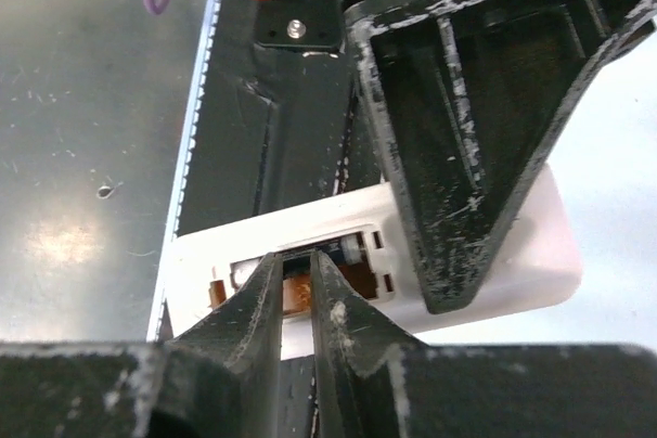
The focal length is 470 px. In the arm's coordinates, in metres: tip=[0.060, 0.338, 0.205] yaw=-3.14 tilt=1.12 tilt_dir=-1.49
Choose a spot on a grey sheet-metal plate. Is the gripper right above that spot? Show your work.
Grey sheet-metal plate: at (5, 258)
Where the gripper would land: (340, 289)
Error right in the image ≈ -0.275 m
Error up in the image ≈ 0.026 m
Image right, in the arm's axes = (cos(yaw), sin(yaw)) = (cos(-3.14), sin(-3.14)) = (-1.000, -0.002)
Image up, in the arm's axes = (-sin(yaw), cos(yaw)) = (0.002, -1.000)
Move = error right · image right + error up · image up = -0.275 · (-1.000, -0.002) + 0.026 · (0.002, -1.000) = (0.275, -0.025) m
New position = tip + move = (0.060, 0.338) + (0.275, -0.025) = (0.335, 0.313) m
Distance to move = √(0.275² + (-0.025)²) = 0.276 m
Lined up (within 0.02 m)? 0.276 ≥ 0.02, so no
